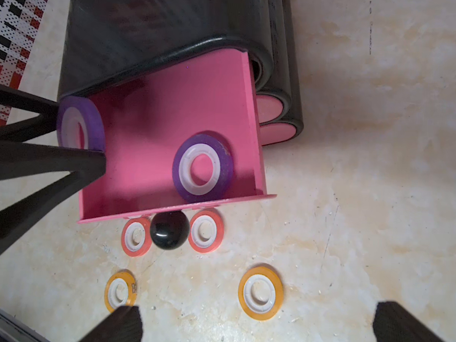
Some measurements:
(1) What side-to-side motion aligns the claw with the round black knob at (169, 234), in inches? Just the number. Count right as positive.
Solution: -2.7
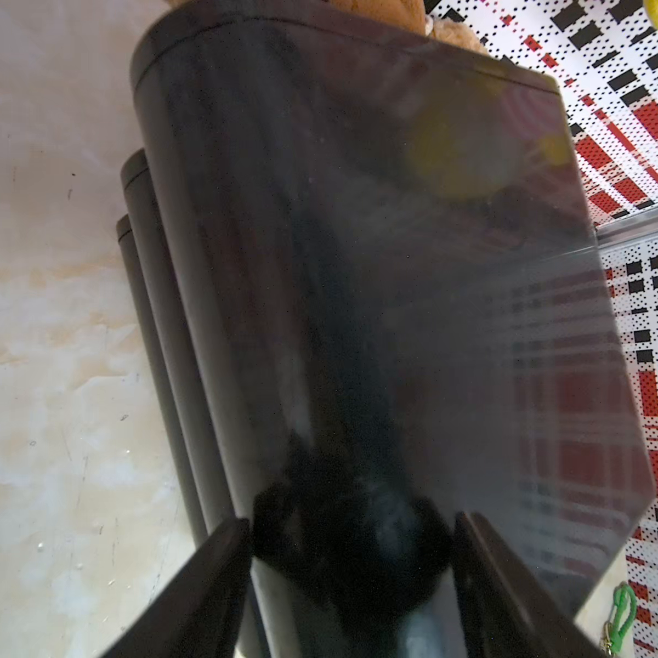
(2) What side-to-side motion aligns the claw with the drawer at (387, 284), in inches? Just the number. Count right as positive.
Solution: 0.4
